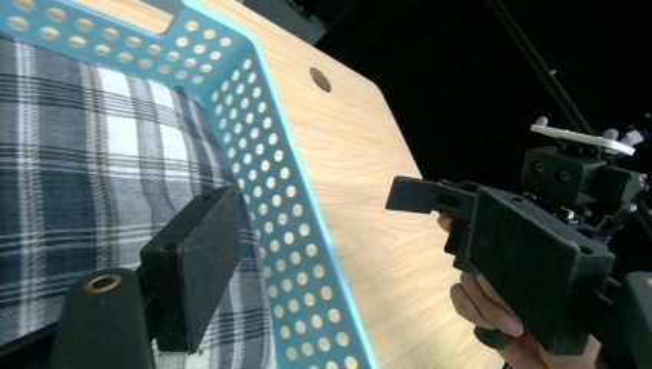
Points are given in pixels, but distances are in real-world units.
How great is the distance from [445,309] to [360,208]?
204 mm

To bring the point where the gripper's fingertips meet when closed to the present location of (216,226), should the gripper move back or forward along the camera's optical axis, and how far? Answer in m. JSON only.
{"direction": "back", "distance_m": 0.029}

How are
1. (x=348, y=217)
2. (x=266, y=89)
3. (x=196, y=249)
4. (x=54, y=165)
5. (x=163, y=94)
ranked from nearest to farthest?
(x=196, y=249) < (x=54, y=165) < (x=163, y=94) < (x=266, y=89) < (x=348, y=217)

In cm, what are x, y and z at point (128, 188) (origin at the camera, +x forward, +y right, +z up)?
(16.8, -10.0, -0.2)

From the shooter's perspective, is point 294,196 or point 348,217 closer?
point 294,196

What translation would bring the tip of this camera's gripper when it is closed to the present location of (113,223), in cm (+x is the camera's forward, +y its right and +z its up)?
(4.1, -10.9, -1.1)

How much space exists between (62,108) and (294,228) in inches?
5.90

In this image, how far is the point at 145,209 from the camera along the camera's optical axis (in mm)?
169

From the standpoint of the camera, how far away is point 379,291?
39.1cm

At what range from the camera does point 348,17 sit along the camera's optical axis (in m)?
1.717

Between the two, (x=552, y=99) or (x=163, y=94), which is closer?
(x=163, y=94)

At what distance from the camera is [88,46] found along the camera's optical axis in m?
0.231

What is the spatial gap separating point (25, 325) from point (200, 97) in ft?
0.770

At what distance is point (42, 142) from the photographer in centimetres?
15.0

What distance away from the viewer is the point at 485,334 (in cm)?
27.7

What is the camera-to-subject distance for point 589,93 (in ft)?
3.753

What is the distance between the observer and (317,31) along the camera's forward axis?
2.625 m

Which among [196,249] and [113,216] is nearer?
[196,249]

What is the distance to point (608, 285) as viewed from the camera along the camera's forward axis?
6.8 cm

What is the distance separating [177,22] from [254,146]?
4.18 inches

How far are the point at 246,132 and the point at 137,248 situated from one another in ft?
0.462

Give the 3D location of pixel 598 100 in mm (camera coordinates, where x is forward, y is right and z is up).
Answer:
(1127, 929, 287)

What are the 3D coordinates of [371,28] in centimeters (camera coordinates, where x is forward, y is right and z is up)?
(164.1, 22.2, 77.2)

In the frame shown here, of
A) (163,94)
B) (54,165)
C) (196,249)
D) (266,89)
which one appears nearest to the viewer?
(196,249)

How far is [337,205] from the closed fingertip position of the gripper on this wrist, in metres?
0.299

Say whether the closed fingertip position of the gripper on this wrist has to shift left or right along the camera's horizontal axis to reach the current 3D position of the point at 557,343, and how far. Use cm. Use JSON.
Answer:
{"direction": "right", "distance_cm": 4.0}

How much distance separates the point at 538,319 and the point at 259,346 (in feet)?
0.543
